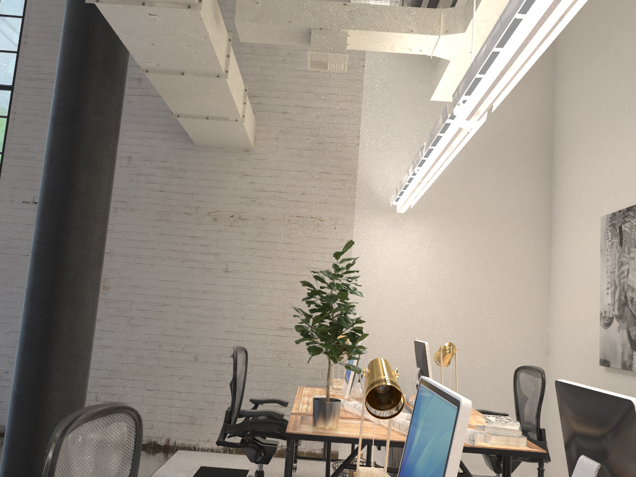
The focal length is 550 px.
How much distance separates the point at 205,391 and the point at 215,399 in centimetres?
12

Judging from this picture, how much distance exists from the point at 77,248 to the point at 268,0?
227 cm

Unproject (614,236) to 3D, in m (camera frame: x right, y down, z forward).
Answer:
(2.27, -0.08, 4.22)

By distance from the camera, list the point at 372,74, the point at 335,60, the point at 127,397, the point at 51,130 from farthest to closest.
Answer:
the point at 372,74 > the point at 127,397 > the point at 51,130 > the point at 335,60

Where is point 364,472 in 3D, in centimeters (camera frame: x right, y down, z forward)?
(16, 79, 194)

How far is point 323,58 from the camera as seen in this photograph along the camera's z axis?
3.40 meters

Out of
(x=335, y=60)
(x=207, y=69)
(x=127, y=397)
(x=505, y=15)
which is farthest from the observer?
(x=127, y=397)

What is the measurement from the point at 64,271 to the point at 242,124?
1.94m

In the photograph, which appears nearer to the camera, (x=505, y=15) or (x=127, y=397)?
(x=505, y=15)

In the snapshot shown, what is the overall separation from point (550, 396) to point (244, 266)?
3.21 m

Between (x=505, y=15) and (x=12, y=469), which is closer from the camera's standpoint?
(x=505, y=15)

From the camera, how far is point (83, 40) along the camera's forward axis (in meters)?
4.28

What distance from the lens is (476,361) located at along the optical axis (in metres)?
5.37

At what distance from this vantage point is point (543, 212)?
219 inches

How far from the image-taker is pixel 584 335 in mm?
4682

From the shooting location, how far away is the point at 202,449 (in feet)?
17.3

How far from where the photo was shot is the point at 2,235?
18.2 ft

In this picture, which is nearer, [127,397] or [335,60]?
[335,60]

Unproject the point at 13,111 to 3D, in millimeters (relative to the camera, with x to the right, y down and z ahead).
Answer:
(-3150, -1401, 5694)

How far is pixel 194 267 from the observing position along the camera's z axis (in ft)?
18.0

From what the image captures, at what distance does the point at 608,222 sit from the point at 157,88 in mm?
3663

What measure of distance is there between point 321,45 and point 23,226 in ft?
12.6

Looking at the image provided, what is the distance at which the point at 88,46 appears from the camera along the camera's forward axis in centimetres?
428
